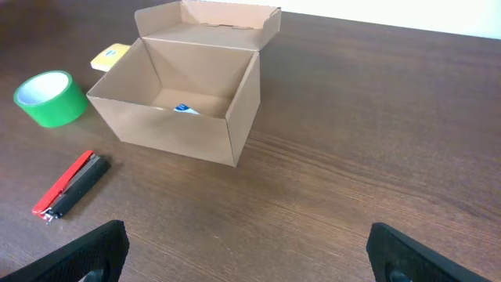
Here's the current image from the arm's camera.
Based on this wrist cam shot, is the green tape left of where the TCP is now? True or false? True
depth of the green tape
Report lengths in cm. It's about 39.8 centimeters away.
